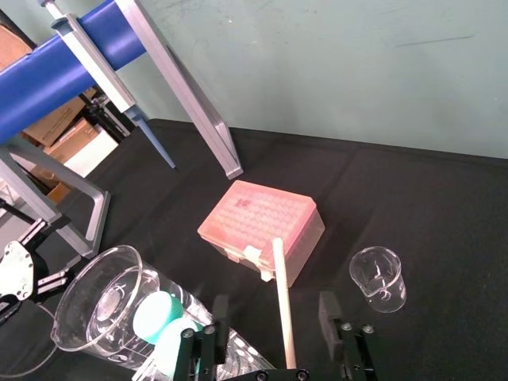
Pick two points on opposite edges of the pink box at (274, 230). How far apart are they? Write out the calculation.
True size: about 12.1 cm
Opposite edges: (222, 198), (309, 252)
Size in pixels = sqrt((309 - 222)^2 + (252 - 198)^2) = 102 px
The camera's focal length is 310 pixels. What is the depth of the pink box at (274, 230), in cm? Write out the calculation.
Depth = focal length * true size / size in pixels = 310 * 12.1 / 102 = 36.8 cm
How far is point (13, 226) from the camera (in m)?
1.096
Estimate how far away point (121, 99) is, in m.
0.395
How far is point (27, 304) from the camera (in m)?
0.518
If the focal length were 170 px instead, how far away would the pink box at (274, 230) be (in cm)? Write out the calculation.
Depth = focal length * true size / size in pixels = 170 * 12.1 / 102 = 20.2 cm
